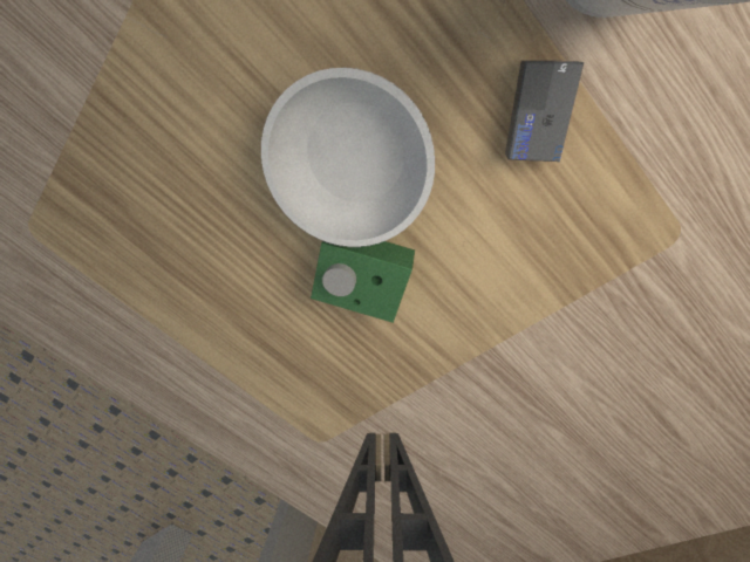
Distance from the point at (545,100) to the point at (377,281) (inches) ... 6
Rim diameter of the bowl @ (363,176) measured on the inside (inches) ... 4
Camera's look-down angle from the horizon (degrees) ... 57
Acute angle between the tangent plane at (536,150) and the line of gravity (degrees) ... 90
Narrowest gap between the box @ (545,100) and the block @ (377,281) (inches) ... 3
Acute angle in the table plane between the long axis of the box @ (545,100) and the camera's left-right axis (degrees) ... 90
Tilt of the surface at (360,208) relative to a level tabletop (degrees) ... 38
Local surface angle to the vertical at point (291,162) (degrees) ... 40
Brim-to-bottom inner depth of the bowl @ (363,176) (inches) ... 1
